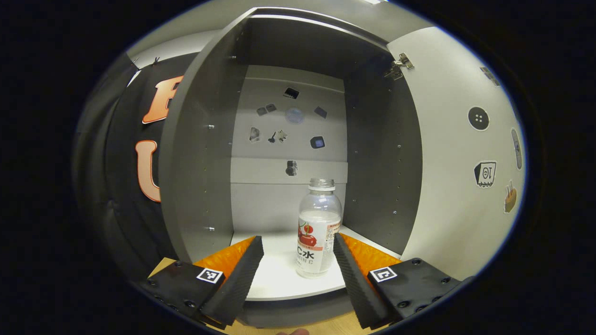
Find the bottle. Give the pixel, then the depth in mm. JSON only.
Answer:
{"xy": [318, 229], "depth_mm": 197}

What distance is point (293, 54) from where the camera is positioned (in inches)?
13.98

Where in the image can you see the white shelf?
[279,283]

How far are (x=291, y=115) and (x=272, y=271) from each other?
464 millimetres

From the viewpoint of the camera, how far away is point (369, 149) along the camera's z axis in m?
0.379

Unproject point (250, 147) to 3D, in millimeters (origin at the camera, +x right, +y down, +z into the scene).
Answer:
(-132, -65, 407)

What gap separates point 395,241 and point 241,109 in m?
0.572

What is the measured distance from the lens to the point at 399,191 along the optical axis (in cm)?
27.5

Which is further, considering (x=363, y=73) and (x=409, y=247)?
(x=363, y=73)

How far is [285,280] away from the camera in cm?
19.4

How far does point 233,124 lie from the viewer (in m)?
0.378

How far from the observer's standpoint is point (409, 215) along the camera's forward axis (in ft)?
0.781

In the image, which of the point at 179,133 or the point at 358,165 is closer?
the point at 179,133

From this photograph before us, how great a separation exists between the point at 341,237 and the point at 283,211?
0.295 m

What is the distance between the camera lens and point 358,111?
0.420m

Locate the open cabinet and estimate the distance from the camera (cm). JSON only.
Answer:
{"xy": [198, 176], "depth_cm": 16.0}

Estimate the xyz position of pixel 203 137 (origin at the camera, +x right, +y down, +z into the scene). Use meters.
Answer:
(-0.126, -0.046, 0.171)

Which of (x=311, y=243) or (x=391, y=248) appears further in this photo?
(x=391, y=248)

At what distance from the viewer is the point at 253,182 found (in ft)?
1.291

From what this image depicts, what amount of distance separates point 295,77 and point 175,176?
0.520 m
